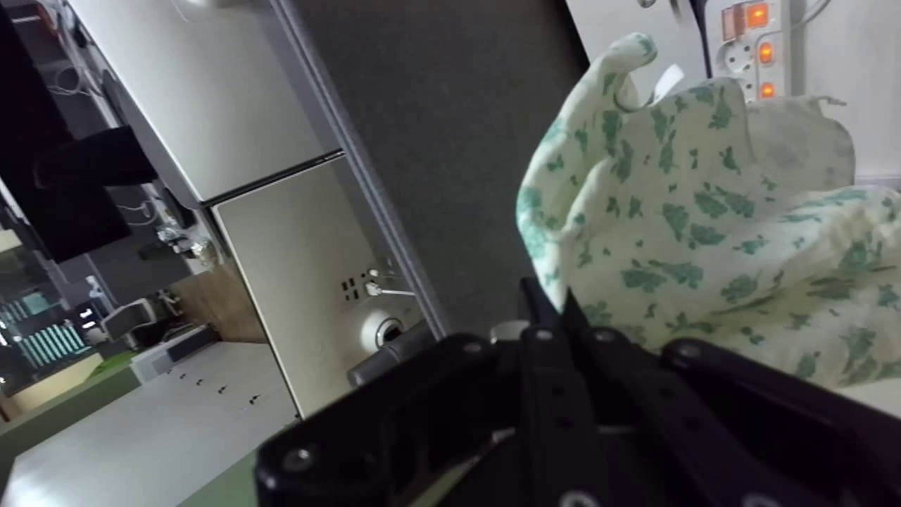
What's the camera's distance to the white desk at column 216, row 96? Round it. Approximately 0.76 metres.
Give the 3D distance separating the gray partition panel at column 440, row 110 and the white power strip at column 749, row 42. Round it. Somewhere around 0.35 metres.
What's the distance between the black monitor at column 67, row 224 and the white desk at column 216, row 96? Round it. Just about 2.47 metres.
